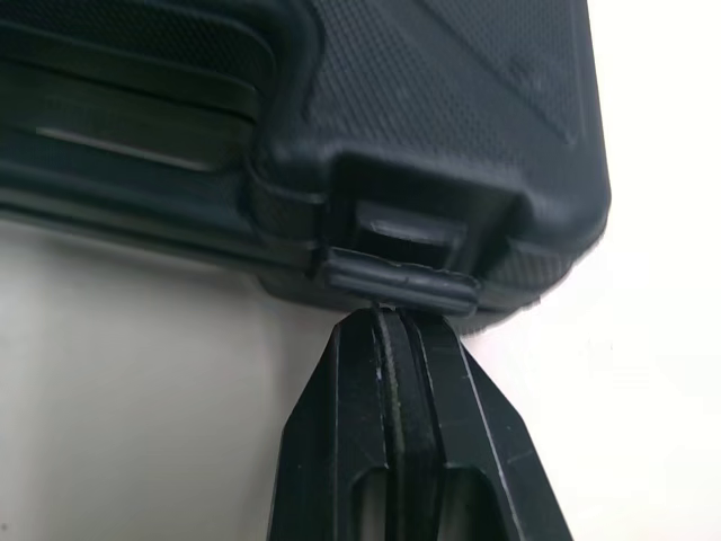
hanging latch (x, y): (397, 281)
